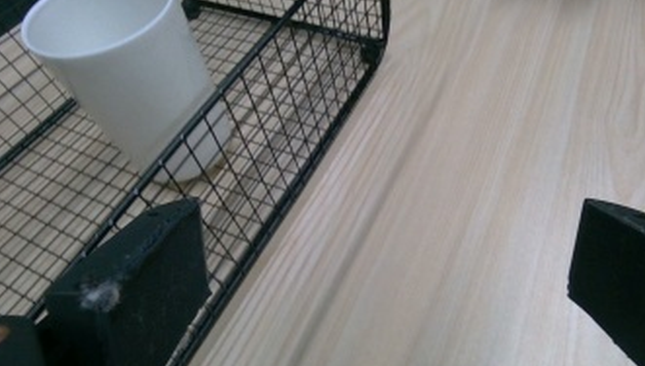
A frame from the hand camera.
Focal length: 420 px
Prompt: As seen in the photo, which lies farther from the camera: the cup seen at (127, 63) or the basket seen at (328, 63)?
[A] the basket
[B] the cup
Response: A

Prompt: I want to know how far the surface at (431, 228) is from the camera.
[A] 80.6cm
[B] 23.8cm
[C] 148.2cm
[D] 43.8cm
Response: B

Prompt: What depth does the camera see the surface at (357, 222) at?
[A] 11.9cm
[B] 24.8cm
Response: B

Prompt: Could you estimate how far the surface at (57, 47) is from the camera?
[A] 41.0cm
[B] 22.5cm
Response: B

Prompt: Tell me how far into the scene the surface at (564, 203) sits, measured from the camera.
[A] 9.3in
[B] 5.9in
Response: A

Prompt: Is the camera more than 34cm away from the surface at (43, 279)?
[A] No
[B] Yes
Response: A

